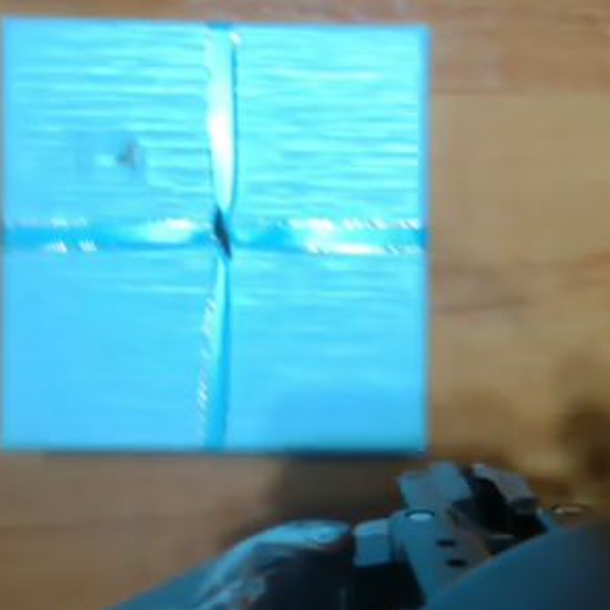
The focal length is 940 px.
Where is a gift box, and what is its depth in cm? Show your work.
Location: (212, 141)
Edges: (211, 449), (214, 23)
Apparent size = sqrt((214 - 211)**2 + (449 - 23)**2) = 426 px
Real size ~ 14.9 cm
Depth = focal length * real size / apparent size = 940 * 14.9 / 426 = 32.9 cm
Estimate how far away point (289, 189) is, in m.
0.331
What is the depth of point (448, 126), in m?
0.408
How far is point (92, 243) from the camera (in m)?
0.330
